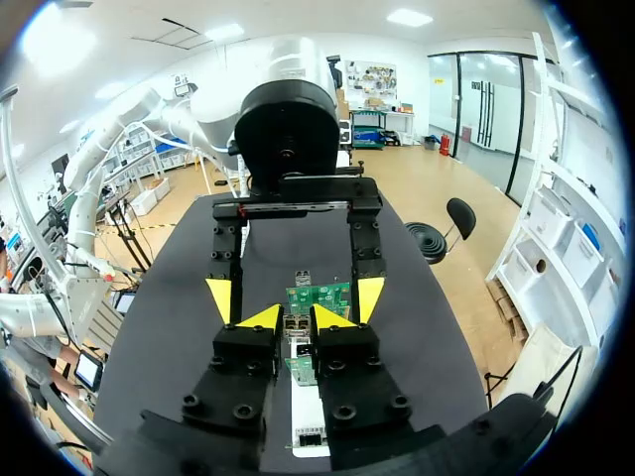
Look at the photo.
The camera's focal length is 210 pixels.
Q1. For this image, determine the depth of point <430, 165>. Answer in a sentence.
A1. The camera is 2.78 m from point <430, 165>.

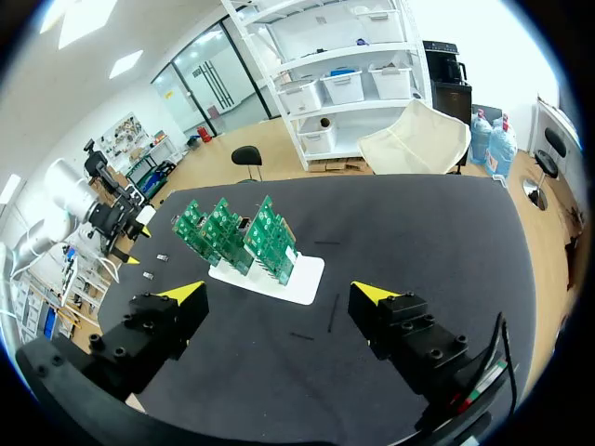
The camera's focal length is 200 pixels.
Q2. For this image, determine the depth of point <409, 142>. Answer in a sentence.
A2. The camera is 0.90 m from point <409, 142>.

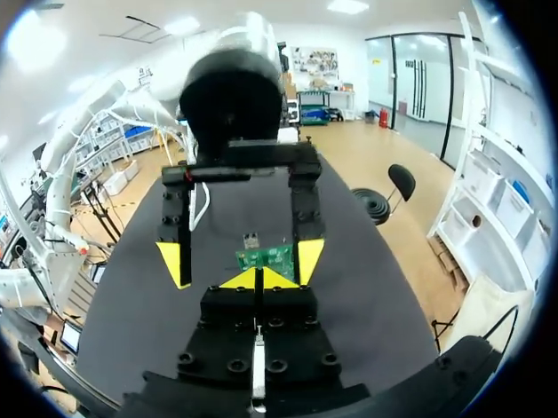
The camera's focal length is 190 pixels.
Q3. For this image, determine the depth of point <382, 188>. Answer in a sentence.
A3. The camera is 1.71 m from point <382, 188>.

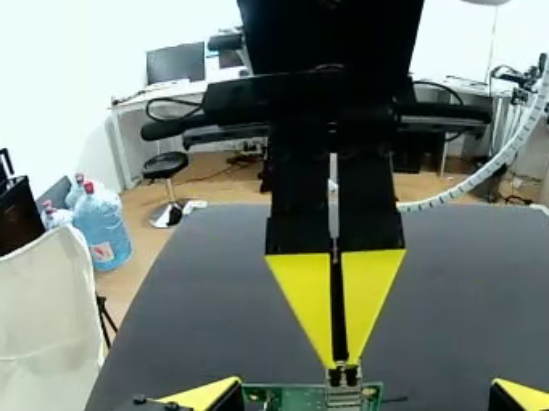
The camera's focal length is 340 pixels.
Q4. For this image, determine the depth of point <113, 161>. Answer in a sentence.
A4. The camera is 2.59 m from point <113, 161>.

